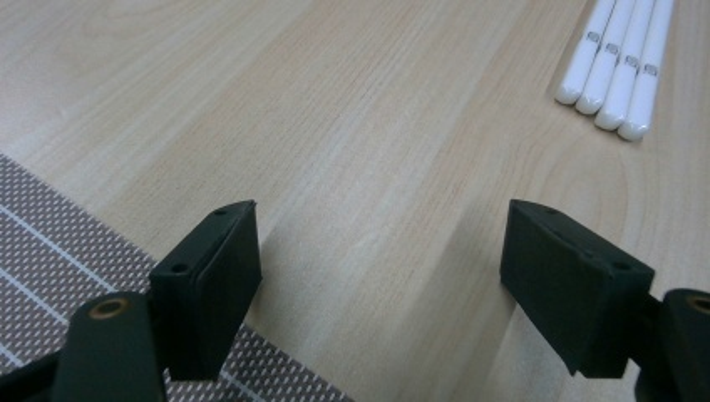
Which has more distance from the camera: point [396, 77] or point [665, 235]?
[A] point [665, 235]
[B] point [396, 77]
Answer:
[B]
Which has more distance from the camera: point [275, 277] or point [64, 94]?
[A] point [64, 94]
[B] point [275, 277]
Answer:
[A]
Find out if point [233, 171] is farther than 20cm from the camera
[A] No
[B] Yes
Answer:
[A]
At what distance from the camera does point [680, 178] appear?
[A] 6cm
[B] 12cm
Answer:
[B]
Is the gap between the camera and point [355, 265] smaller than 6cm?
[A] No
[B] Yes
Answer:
[A]
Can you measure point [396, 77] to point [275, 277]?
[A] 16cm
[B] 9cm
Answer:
[B]
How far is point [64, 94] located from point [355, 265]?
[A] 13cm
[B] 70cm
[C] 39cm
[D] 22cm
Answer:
[A]
